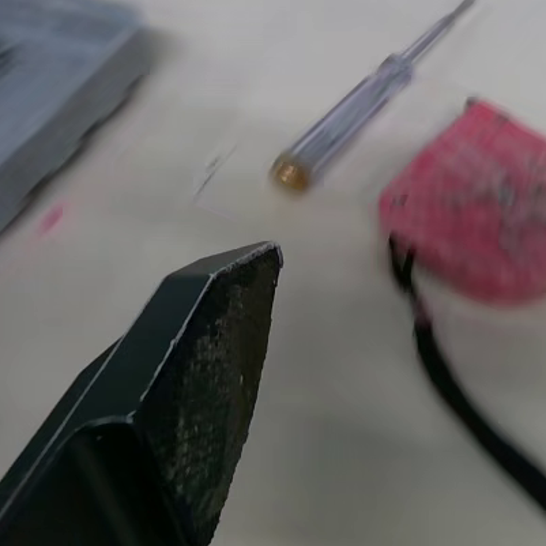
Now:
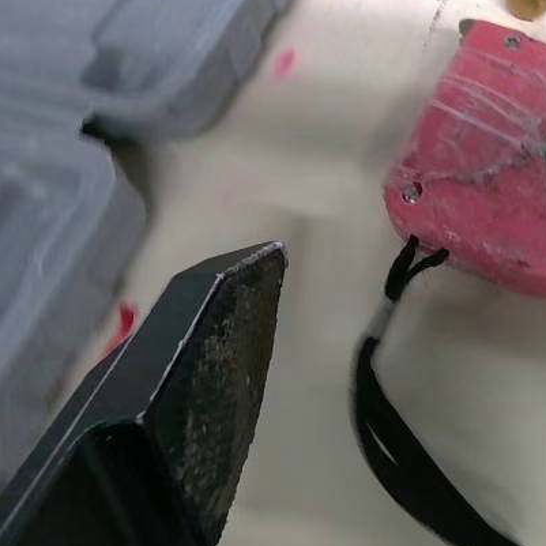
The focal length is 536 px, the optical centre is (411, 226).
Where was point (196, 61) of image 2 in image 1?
out of view
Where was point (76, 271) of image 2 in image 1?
out of view
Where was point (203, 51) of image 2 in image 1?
out of view
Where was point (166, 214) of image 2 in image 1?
out of view
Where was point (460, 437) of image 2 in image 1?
out of view
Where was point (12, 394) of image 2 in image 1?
out of view
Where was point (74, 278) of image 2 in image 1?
out of view
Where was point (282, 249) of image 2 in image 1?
on the gripper
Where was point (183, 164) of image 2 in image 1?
out of view
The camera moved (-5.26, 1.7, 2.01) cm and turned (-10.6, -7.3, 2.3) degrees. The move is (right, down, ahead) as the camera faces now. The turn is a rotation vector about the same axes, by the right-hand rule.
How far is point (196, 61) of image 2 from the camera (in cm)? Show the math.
Match in image 1: out of view, so can't triangulate
Estimated depth ≈ 12.3 cm
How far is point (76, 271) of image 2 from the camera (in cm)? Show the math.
Match in image 1: out of view, so can't triangulate
Estimated depth ≈ 10.4 cm
